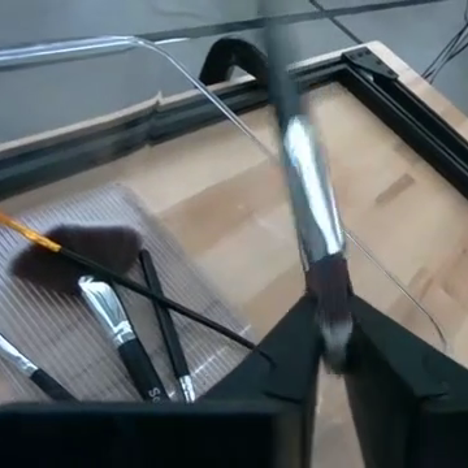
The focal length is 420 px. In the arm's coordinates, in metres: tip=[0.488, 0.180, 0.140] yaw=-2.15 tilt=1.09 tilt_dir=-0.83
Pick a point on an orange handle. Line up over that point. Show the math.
Orange handle: pixel (31, 234)
Going straight down, the gripper lands at: (331, 311)
Error right in the picture ≈ -0.107 m
Error up in the picture ≈ 0.092 m
Picture right, in the arm's axes = (cos(yaw), sin(yaw)) = (cos(-2.15), sin(-2.15)) = (-0.547, -0.837)
Picture up, in the arm's axes = (-sin(yaw), cos(yaw)) = (0.837, -0.547)
Move = error right · picture right + error up · picture up = -0.107 · (-0.547, -0.837) + 0.092 · (0.837, -0.547) = (0.136, 0.039) m
Target = tip + move = (0.488, 0.180) + (0.136, 0.039) = (0.624, 0.219) m
Distance to move = √(0.136² + 0.039²) = 0.141 m
Lined up to begin with (within 0.02 m)? 0.141 ≥ 0.02, so no
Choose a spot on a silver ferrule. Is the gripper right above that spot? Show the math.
Silver ferrule: pixel (307, 208)
Going straight down, the gripper lands at: (331, 311)
Error right in the picture ≈ -0.014 m
Error up in the picture ≈ 0.017 m
Picture right, in the arm's axes = (cos(yaw), sin(yaw)) = (cos(-2.15), sin(-2.15)) = (-0.547, -0.837)
Picture up, in the arm's axes = (-sin(yaw), cos(yaw)) = (0.837, -0.547)
Move = error right · picture right + error up · picture up = -0.014 · (-0.547, -0.837) + 0.017 · (0.837, -0.547) = (0.022, 0.002) m
Target = tip + move = (0.488, 0.180) + (0.022, 0.002) = (0.510, 0.182) m
Distance to move = √(0.022² + 0.002²) = 0.022 m
Lined up (within 0.02 m)? 0.022 ≥ 0.02, so no
